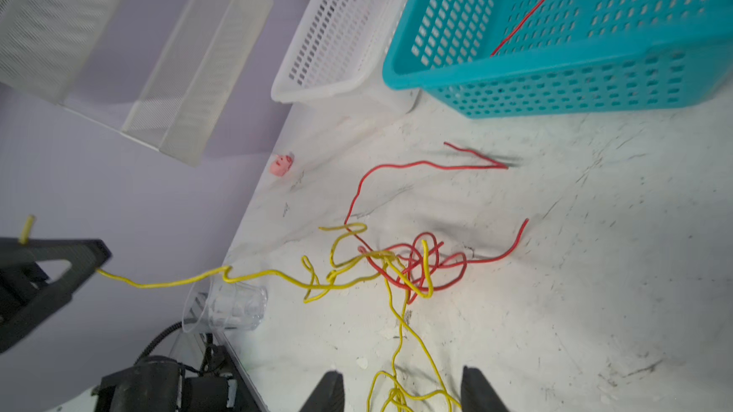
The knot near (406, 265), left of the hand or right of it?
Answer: right
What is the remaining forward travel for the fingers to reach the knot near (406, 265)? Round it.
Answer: around 19cm
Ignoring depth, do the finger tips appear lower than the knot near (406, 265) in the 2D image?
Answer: yes
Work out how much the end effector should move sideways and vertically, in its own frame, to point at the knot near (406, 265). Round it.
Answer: 1cm right, then 9cm down
